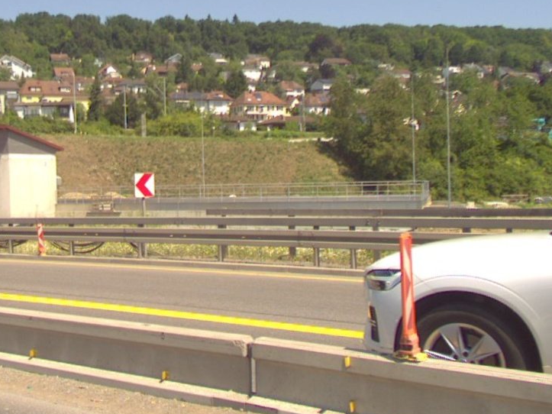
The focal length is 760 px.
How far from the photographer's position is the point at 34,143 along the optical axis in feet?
122

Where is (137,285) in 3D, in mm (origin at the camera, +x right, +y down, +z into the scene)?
(-2147, 1188, 11752)

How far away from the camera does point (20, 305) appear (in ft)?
31.8

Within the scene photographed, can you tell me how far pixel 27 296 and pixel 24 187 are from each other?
27149mm

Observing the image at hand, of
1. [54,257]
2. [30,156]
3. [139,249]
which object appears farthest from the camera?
[30,156]

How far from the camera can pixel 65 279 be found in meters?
12.7

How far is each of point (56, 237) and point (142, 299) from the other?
7.02 meters

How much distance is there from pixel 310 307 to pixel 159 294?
2303mm

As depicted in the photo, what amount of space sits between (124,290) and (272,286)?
2192 mm

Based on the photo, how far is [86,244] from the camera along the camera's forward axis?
17.7 meters

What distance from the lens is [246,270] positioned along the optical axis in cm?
1386

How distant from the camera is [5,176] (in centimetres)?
3470

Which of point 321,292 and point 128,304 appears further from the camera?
point 321,292

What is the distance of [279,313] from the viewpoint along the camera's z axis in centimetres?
919

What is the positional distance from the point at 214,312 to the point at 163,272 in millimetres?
4517

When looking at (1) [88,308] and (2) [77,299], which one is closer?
(1) [88,308]

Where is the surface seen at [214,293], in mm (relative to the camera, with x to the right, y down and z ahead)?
(-871, 1194, 10858)

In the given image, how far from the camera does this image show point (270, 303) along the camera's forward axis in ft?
32.8

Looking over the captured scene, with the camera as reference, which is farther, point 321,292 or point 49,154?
point 49,154

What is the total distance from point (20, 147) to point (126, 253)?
20842mm

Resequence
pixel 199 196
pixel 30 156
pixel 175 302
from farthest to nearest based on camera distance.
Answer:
pixel 199 196 → pixel 30 156 → pixel 175 302

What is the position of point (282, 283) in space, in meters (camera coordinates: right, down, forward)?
(0.07, 1.13, 12.10)

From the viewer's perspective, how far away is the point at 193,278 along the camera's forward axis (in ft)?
41.7
